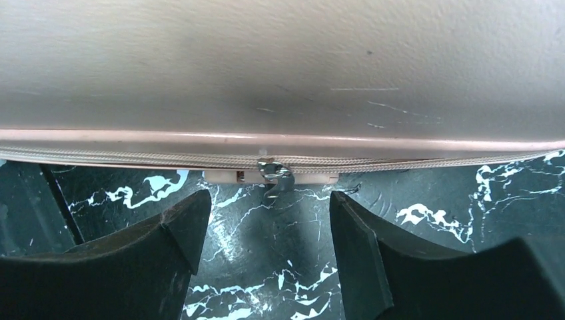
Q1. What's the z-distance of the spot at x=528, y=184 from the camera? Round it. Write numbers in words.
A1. Twenty-five centimetres.

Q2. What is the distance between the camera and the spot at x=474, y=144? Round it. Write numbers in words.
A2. Twelve centimetres.

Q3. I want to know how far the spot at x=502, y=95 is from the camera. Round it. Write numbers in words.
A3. Seven centimetres.

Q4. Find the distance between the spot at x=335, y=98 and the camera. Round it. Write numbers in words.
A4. Eight centimetres.

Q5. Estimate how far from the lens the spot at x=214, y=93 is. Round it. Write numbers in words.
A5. Eight centimetres.

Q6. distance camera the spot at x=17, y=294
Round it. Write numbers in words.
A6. Four centimetres.

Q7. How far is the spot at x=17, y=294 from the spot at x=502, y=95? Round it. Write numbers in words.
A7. Eleven centimetres.

